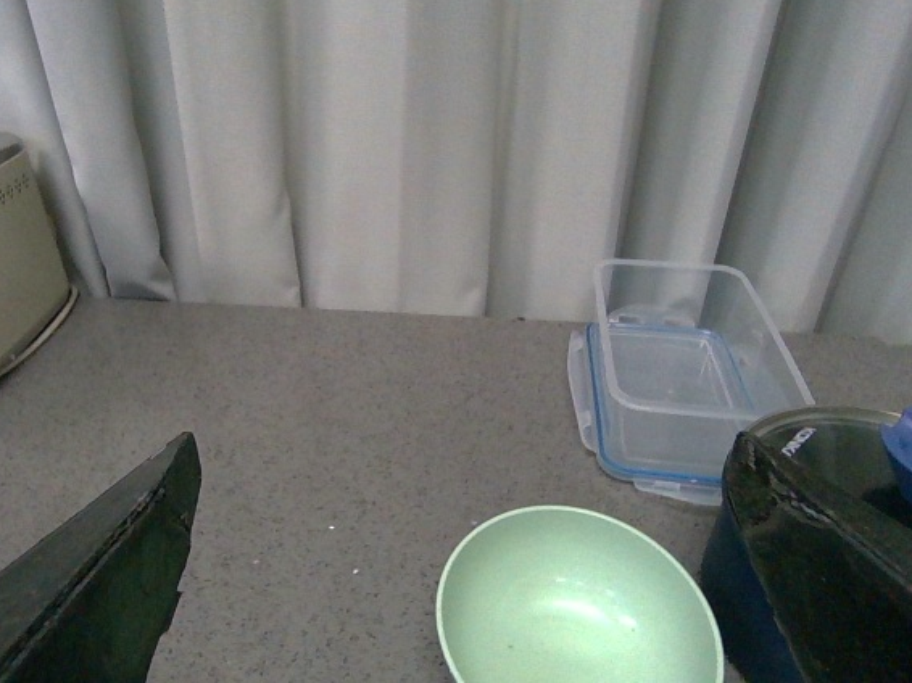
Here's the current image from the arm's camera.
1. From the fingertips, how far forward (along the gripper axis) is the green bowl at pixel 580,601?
~15.1 centimeters
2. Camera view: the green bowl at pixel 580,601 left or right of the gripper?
right
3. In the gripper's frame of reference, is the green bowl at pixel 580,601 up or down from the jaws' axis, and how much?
25.3 centimeters down
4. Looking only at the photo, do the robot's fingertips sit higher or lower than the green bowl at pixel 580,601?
higher
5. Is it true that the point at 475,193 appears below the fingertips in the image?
no
